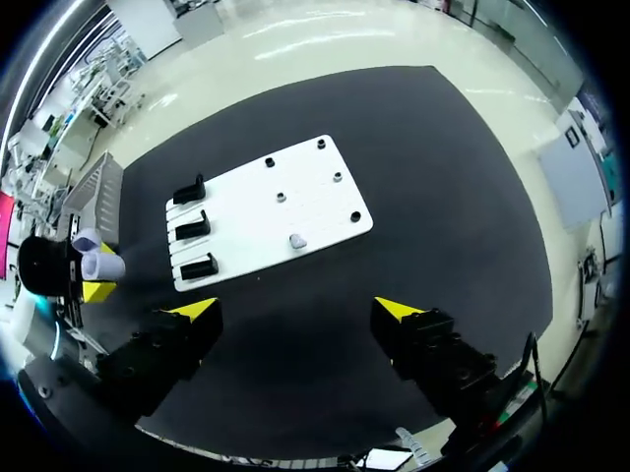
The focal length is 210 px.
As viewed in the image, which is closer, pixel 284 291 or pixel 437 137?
pixel 284 291

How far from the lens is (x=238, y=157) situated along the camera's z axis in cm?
31.5

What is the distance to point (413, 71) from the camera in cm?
33.5

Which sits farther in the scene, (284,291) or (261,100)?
(261,100)

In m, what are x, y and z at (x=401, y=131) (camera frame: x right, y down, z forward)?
(0.162, -0.162, 0.289)

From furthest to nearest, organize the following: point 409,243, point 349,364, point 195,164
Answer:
point 195,164
point 409,243
point 349,364

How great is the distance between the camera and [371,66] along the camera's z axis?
1.136 feet

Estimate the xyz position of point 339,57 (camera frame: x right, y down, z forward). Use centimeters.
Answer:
(7.8, -37.2, 33.1)

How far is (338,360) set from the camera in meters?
0.22

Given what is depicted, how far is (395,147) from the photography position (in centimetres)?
28.2

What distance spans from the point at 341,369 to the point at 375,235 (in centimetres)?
17.6

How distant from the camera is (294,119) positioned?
1.054 ft

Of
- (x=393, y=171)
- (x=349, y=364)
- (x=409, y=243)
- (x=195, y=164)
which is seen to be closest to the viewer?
(x=349, y=364)

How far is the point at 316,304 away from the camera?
24.1 cm

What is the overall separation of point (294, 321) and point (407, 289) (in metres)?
0.14

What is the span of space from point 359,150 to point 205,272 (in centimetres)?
27.7

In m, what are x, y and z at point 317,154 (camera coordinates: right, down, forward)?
(0.021, -0.109, 0.290)

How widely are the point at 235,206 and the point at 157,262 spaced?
173 millimetres

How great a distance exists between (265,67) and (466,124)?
427 millimetres

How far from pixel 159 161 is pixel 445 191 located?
532mm

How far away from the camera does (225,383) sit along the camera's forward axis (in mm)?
223

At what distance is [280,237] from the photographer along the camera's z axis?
0.26 m
